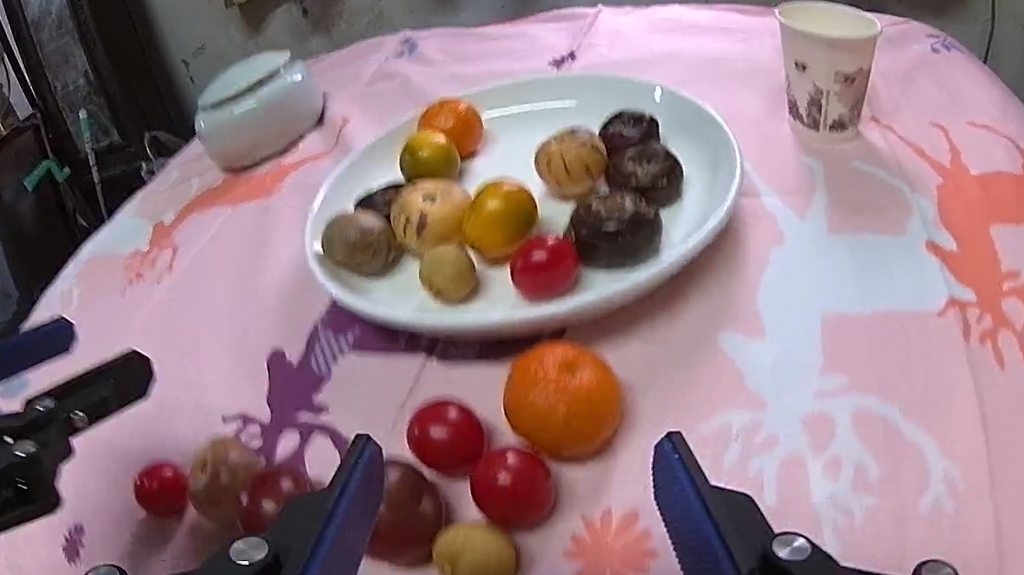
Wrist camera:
Which way, right or left, would the purple tomato at (406, 509) travel in the picture if someone kicked it straight away from the orange at (562, 398)?
Left

If a cover slid in from the right edge of the image, would the purple tomato at (406, 509) be hidden before or after the orange at (562, 398)?
After

